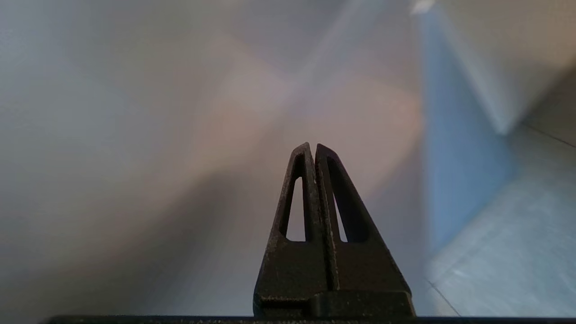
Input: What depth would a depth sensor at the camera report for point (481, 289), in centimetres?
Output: 89.1 cm
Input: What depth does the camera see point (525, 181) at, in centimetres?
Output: 91.9 cm
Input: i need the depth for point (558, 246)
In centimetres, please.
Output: 81.6 cm
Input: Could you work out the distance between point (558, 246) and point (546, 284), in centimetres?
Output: 11.0 cm
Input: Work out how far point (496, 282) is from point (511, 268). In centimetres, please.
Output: 6.2 cm
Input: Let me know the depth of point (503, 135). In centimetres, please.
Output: 76.3 cm
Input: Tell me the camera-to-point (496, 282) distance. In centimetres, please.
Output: 87.5 cm
